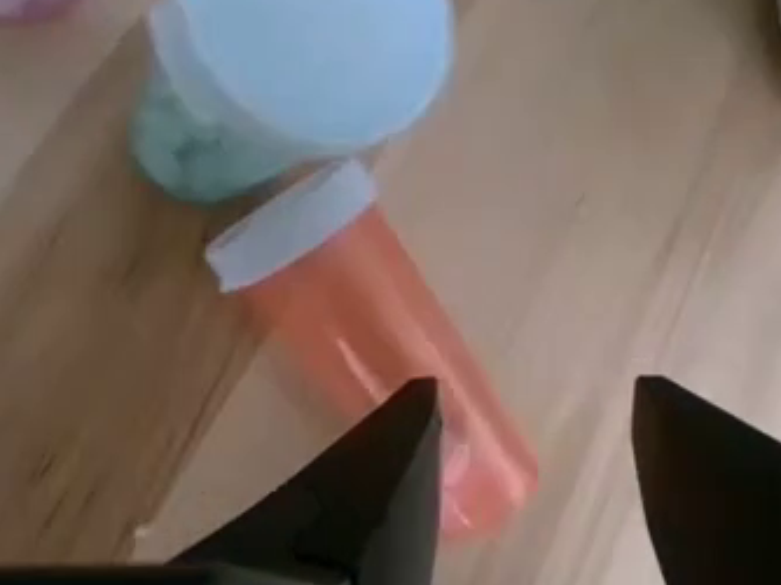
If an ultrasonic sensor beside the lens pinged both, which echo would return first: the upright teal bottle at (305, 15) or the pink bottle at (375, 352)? the upright teal bottle
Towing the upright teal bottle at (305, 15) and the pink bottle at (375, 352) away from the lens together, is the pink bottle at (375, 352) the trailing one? no
